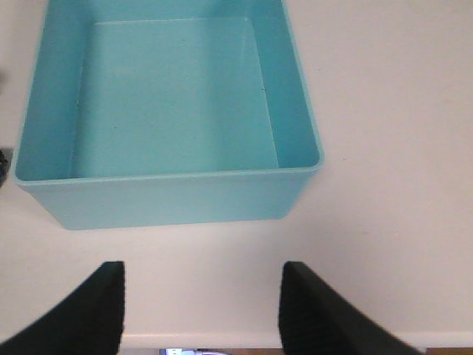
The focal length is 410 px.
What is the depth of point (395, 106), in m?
0.48
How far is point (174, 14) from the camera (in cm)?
53.5
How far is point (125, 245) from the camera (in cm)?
39.5
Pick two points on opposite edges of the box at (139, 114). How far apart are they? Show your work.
Actual size ≈ 23.5 cm
Edges: (26, 114), (311, 114)
Size in the image = 311 - 26 = 285 px
